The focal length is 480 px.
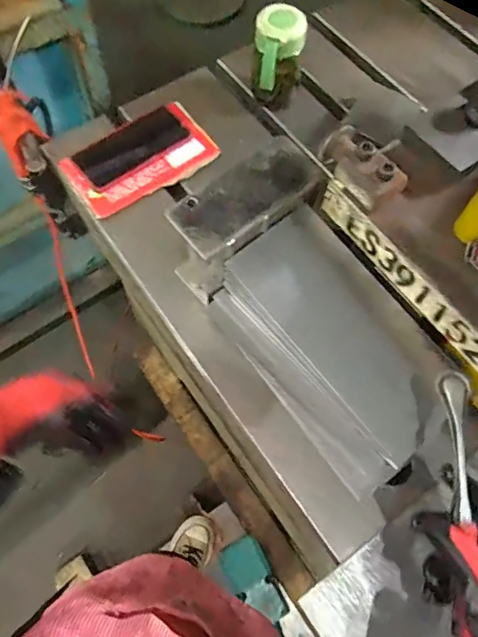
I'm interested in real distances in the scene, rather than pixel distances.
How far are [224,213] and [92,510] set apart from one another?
1154mm

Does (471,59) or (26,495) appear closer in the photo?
(471,59)

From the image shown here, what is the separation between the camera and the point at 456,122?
1.719 ft

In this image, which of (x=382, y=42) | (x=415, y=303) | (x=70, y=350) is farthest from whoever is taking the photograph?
(x=70, y=350)

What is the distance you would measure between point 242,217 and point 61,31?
1.994ft

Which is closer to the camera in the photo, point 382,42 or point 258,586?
point 382,42

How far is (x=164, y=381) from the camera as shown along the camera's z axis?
4.378 ft

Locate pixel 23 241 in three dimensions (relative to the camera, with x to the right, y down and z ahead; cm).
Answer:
(-62.3, -22.4, 139.2)

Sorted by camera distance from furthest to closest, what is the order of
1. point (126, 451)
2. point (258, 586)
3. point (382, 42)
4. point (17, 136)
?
1. point (126, 451)
2. point (258, 586)
3. point (382, 42)
4. point (17, 136)

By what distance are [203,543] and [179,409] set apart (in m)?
0.338

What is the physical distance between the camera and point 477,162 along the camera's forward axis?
1.641 ft

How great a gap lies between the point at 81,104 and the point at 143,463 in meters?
0.983

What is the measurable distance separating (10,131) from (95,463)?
98.9 centimetres

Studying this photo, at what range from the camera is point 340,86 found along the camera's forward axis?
0.793m

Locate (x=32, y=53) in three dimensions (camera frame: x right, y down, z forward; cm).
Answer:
(-38.0, -48.8, 88.2)

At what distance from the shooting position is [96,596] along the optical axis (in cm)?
47.9

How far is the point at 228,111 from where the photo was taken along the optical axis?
2.478 ft

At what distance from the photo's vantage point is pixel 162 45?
87.56 inches

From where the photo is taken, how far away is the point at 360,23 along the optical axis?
2.622ft

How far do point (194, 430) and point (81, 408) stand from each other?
2.839ft

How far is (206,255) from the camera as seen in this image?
48.9cm

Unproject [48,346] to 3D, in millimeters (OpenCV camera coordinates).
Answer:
(-668, 97, 1696)

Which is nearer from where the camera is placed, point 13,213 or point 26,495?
point 13,213
